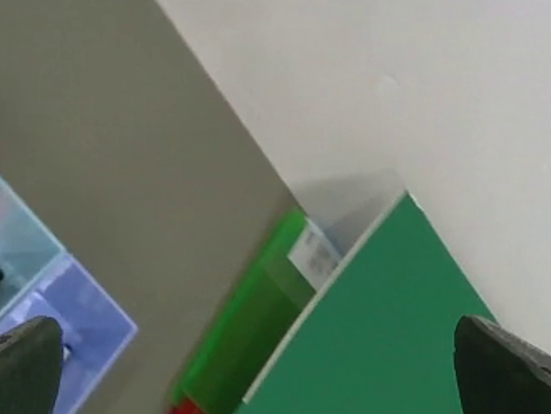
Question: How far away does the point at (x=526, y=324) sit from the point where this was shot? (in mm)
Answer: 670 millimetres

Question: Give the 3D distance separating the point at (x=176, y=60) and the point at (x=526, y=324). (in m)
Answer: 0.446 metres

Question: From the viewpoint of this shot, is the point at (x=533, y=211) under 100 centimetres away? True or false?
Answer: True

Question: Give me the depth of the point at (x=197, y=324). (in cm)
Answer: 57.8 centimetres

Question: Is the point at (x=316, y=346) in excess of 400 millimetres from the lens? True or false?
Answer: True

